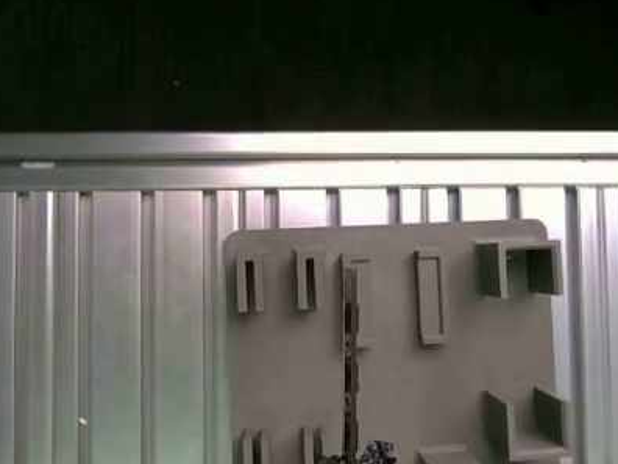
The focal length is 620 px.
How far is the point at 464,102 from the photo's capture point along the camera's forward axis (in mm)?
1182

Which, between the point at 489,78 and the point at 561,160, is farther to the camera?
the point at 489,78

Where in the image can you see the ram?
(350, 364)

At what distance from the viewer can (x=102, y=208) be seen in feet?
1.290

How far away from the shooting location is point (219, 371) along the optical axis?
392mm

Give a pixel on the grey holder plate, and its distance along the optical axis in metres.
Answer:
(453, 374), 0.390 metres

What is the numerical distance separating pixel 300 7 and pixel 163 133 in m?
0.865

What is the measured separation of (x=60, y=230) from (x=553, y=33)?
1.097 metres

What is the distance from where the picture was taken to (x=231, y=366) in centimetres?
38.7

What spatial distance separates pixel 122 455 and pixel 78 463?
0.028m

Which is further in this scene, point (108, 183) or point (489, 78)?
point (489, 78)

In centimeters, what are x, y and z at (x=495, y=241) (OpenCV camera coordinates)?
(11.2, 0.6, 37.2)

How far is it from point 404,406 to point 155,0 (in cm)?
101.0

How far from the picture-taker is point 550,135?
15.91 inches

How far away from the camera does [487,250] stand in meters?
0.374

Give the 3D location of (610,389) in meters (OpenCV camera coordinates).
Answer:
(0.198, 0.103, 0.402)

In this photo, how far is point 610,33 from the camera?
1.205 metres

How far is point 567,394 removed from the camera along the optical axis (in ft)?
1.316

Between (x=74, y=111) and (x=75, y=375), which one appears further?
(x=74, y=111)
